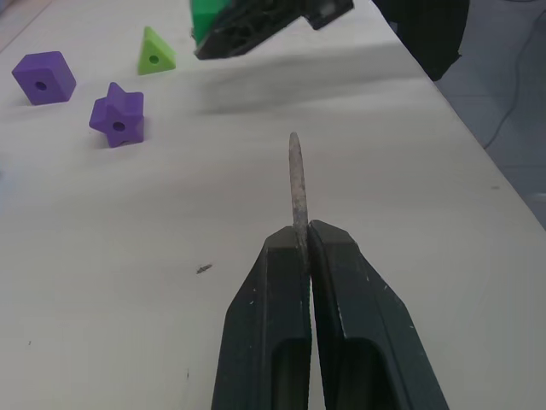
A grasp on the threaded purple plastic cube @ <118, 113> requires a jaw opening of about 0.032 metres.
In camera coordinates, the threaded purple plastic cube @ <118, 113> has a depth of 0.209 metres.
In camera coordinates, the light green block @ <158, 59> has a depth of 0.290 metres.
